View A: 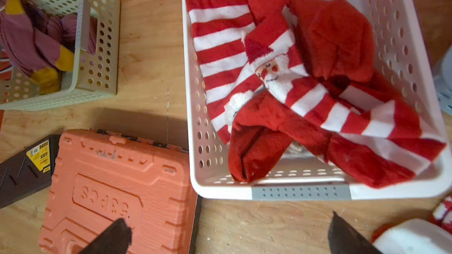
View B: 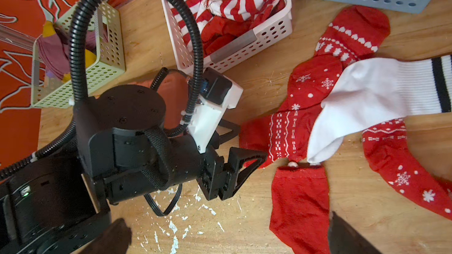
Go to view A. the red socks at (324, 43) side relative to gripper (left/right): right
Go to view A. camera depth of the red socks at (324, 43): 0.180 m
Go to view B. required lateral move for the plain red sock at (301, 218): right
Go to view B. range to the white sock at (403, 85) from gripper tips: 0.313 m
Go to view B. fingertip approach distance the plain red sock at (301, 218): 0.147 m
